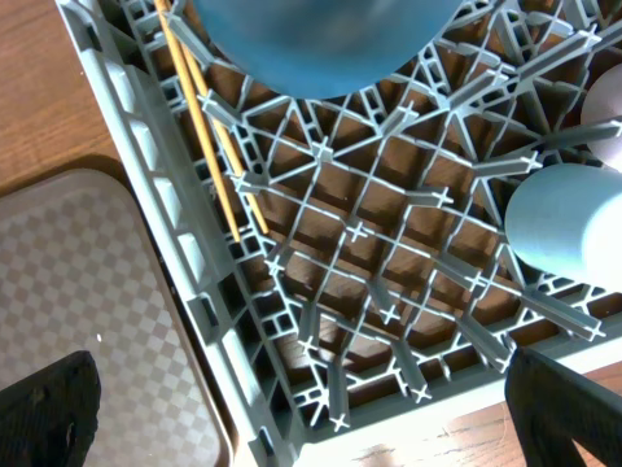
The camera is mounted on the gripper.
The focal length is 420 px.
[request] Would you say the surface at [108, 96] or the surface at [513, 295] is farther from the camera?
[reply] surface at [513, 295]
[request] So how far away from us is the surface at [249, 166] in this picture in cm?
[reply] 32.3
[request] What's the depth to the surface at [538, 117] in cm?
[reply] 31.0
